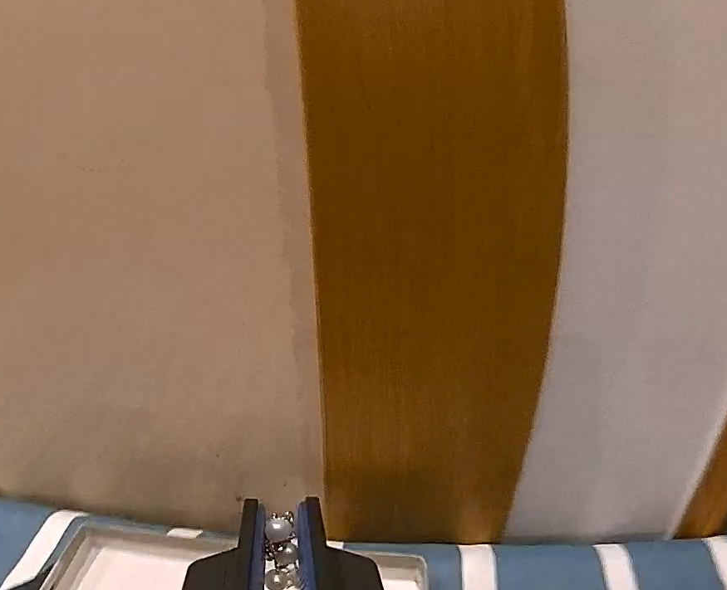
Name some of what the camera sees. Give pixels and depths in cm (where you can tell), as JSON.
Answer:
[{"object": "pearl necklace", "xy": [276, 532]}, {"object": "tray", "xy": [415, 568], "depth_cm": 35.8}]

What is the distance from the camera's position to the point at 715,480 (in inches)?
15.13

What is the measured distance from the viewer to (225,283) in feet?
1.190

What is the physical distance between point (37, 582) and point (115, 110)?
39.0cm

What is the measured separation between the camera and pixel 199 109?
314 millimetres

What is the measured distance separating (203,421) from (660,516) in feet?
1.482

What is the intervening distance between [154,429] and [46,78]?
0.316m

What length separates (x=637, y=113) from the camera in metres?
0.290

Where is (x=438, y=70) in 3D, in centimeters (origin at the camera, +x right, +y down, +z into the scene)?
(4.8, -13.6, 28.6)

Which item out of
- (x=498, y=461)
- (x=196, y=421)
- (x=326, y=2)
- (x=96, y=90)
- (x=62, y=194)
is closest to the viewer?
(x=326, y=2)

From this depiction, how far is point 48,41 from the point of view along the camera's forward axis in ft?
0.955

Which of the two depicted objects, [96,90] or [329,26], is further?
[96,90]

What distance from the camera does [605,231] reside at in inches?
12.63

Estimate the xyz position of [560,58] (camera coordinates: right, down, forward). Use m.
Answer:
(0.125, -0.150, 0.278)

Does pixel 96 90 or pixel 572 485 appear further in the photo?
pixel 572 485

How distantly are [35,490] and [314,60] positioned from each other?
0.536 metres

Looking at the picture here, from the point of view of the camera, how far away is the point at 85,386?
40.9 centimetres

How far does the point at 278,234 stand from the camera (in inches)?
13.61
